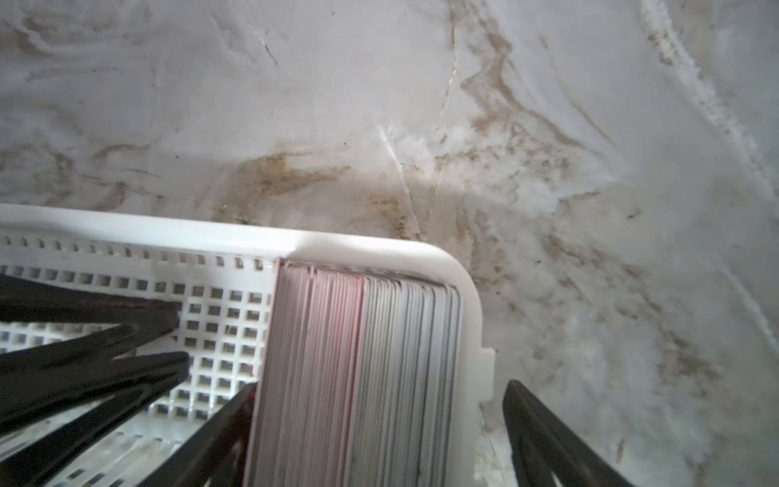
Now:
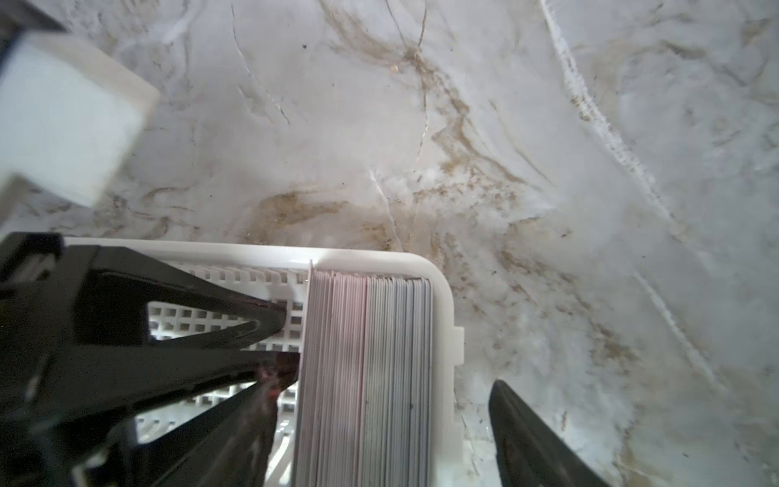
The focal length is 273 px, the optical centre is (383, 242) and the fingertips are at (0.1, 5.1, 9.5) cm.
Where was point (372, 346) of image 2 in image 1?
[366, 380]
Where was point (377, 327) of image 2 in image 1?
[374, 354]
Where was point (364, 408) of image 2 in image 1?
[350, 468]
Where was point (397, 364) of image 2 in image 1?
[401, 410]
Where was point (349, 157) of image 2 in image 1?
[353, 109]
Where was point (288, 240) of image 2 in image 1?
[274, 215]
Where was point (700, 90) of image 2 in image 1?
out of view
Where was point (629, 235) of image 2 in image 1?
[718, 217]
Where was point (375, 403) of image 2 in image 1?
[366, 462]
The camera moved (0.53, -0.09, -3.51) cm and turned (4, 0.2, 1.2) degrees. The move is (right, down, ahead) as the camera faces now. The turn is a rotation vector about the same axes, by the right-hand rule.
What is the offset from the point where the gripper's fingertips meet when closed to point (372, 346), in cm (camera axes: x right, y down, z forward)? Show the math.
Match in image 1: (366, 380)
Lens distortion: small
Corrected for the turn = (366, 380) rotated by (-4, -0.2, -1.2) degrees = (368, 405)
Shift in y = 405 − 346 = 59 px
Pixels from centre = 405 − 242 = 163 px
Depth = (focal length × move down − pixels from centre × move ahead) / shift = (273 × (-0.09) − 163 × (-3.51)) / 59 = (-24.57 − (-572.13)) / 59 = 547.56 / 59 = 9.3 cm
Right of the camera ≈ -0.4 cm
Down from the camera ≈ 3.3 cm
From the fingertips = (right, down, depth) − fingertips = (-0.4, 3.3, 9.3) − (0.1, 5.1, 9.5) = (-0.5, -1.8, -0.2) cm
Between the fingers? maybe
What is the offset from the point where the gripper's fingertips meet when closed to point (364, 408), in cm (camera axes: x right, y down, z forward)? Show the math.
Match in image 1: (350, 468)
Lens distortion: small
Corrected for the turn = (350, 468) rotated by (-4, -0.2, -1.2) degrees = (352, 503)
Shift in y = 503 − 408 = 95 px
Pixels from centre = 503 − 242 = 261 px
Depth = (focal length × move down − pixels from centre × move ahead) / shift = (273 × (-0.09) − 261 × (-3.51)) / 95 = (-24.57 − (-916.11)) / 95 = 891.54 / 95 = 9.4 cm
Right of the camera ≈ -0.6 cm
Down from the camera ≈ 5.3 cm
From the fingertips = (right, down, depth) − fingertips = (-0.6, 5.3, 9.4) − (0.1, 5.1, 9.5) = (-0.7, 0.2, -0.1) cm
Between the fingers? yes
